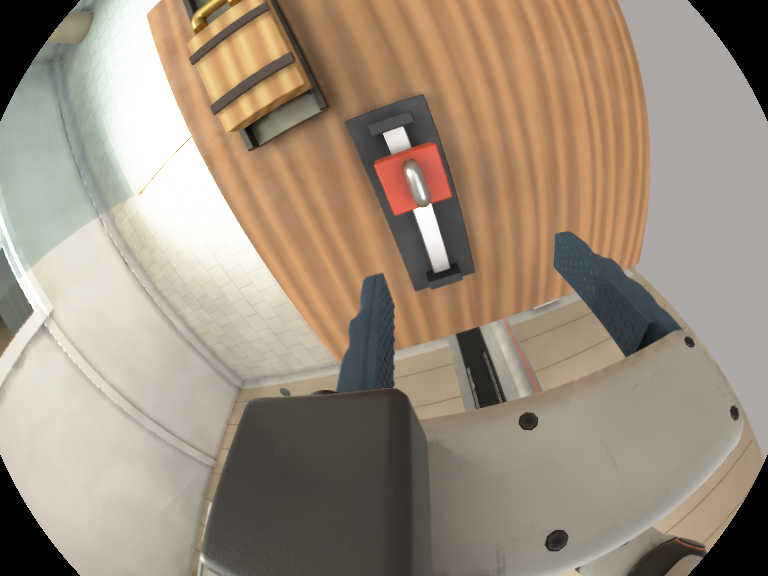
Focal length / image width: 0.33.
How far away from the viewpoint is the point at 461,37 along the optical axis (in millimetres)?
167

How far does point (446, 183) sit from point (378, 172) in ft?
0.210

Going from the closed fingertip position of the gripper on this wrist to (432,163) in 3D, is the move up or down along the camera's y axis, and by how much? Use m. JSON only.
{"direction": "up", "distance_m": 0.113}

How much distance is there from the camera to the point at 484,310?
38.9 cm

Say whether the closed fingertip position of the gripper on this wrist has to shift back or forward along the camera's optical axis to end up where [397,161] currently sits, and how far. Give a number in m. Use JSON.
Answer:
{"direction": "forward", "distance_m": 0.069}

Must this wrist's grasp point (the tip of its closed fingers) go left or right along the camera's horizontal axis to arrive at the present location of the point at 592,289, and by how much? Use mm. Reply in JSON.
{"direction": "right", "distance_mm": 90}

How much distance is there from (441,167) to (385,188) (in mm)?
56

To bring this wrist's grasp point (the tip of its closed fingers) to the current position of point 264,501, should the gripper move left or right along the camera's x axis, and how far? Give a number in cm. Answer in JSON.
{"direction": "left", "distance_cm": 1.9}

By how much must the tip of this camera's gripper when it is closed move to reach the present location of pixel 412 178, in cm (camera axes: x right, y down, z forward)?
(2.0, -8.9, 5.4)

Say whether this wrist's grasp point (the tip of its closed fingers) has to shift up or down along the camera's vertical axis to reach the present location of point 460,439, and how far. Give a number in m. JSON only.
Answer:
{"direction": "down", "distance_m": 0.030}

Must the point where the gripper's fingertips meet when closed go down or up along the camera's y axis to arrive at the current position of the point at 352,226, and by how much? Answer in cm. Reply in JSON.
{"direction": "up", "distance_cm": 7.6}

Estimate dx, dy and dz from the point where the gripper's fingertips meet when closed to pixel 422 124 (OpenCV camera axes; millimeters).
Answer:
(37, -173, 90)

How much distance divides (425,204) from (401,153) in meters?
0.055

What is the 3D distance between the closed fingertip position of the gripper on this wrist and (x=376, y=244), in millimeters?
192

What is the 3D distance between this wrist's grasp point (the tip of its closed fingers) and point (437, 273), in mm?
197

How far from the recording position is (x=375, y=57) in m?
0.186

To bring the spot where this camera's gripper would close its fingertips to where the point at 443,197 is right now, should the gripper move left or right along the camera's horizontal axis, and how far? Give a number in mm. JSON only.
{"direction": "right", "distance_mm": 53}

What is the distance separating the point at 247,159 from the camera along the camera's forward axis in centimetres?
24.6

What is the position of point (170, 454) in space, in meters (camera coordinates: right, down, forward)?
(-1.400, 1.091, 0.964)

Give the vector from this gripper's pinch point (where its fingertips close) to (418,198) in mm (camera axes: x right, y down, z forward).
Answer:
(26, -75, 65)
